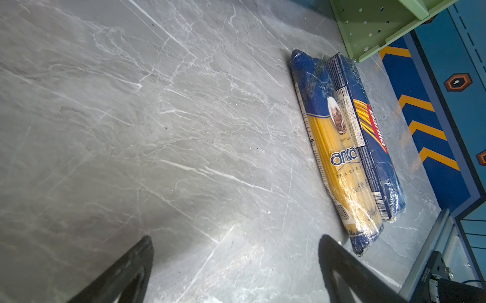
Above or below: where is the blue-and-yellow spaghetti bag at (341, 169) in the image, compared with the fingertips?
above
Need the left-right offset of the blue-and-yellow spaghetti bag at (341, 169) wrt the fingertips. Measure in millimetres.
right by 147 mm
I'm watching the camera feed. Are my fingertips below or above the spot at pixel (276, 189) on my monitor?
below
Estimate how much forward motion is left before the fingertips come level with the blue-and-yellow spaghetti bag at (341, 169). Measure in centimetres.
13 cm
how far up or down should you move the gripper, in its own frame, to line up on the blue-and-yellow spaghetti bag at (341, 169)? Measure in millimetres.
down by 41 mm
